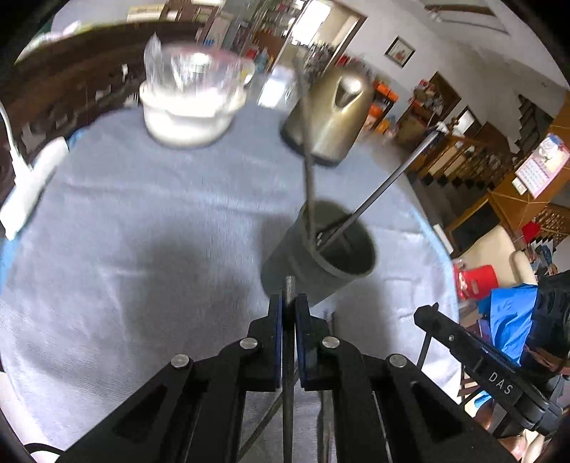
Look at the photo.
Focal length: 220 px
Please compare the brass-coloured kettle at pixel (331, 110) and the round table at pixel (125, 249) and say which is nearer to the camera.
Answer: The round table.
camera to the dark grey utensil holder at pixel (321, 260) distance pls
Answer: Around 0.156 m.
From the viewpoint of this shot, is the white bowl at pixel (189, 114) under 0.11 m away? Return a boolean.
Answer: False
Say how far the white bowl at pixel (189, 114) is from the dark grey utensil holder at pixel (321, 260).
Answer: Around 0.244 m.
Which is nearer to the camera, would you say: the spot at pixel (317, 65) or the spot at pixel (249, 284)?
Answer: The spot at pixel (249, 284).
